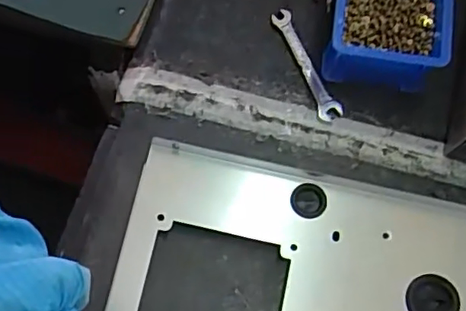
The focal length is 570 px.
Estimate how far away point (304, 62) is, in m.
0.522
